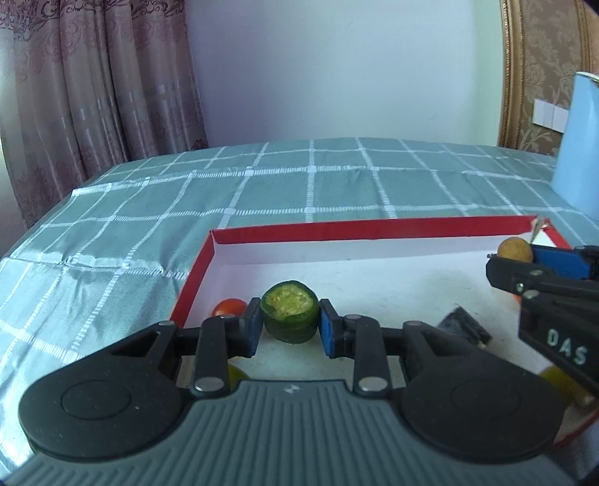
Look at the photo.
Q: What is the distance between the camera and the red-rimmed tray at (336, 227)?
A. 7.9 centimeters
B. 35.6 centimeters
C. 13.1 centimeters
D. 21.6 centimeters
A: D. 21.6 centimeters
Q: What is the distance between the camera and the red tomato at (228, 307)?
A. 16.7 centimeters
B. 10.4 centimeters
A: A. 16.7 centimeters
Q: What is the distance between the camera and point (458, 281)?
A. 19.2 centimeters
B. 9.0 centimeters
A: A. 19.2 centimeters
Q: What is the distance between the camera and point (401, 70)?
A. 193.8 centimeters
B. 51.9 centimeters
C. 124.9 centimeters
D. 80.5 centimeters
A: D. 80.5 centimeters
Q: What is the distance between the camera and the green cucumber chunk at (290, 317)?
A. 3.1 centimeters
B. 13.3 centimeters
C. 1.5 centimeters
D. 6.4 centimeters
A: B. 13.3 centimeters
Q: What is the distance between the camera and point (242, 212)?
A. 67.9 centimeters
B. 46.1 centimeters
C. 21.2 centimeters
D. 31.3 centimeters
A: D. 31.3 centimeters
